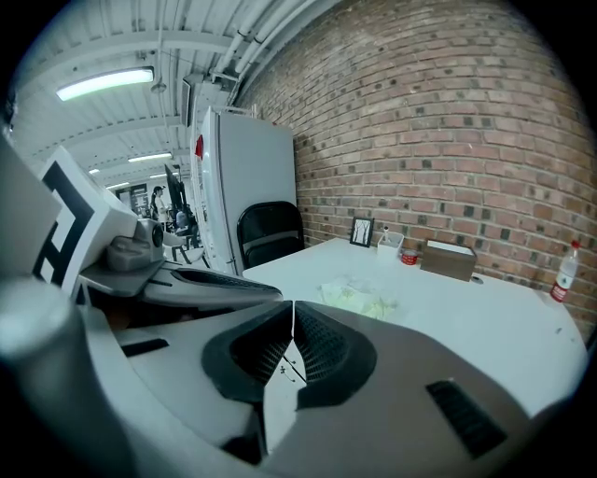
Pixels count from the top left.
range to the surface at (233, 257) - 74.7 centimetres
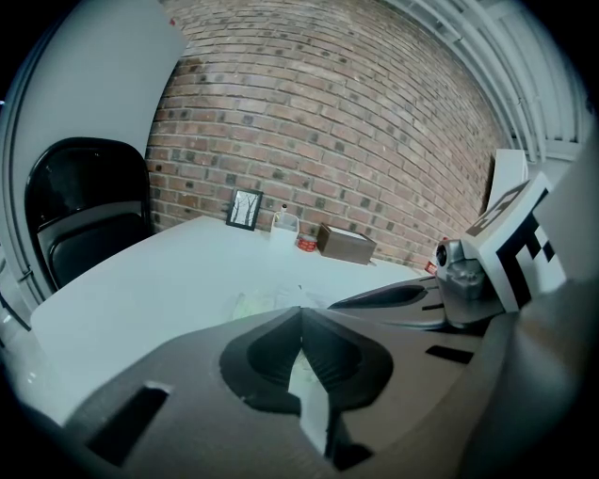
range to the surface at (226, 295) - 21.7 centimetres
